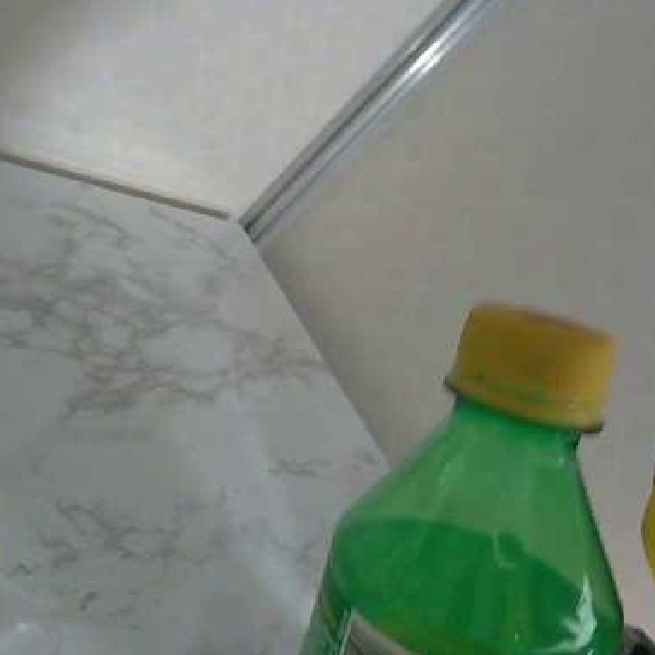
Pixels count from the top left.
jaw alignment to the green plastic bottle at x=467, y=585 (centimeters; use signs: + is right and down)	(+3.1, +4.3)
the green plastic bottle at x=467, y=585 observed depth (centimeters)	13.2
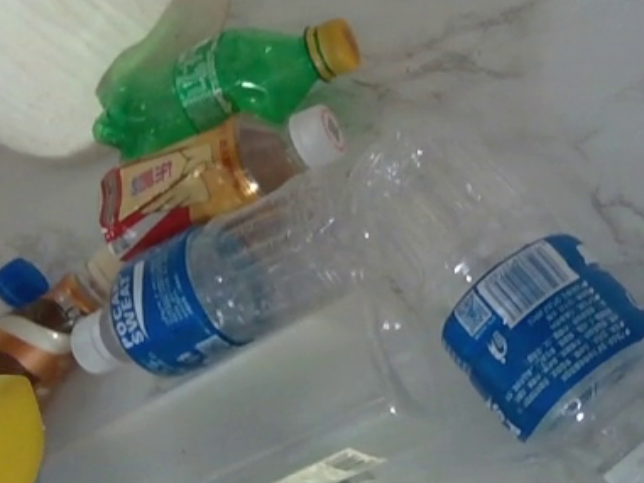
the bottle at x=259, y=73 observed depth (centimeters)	35.8
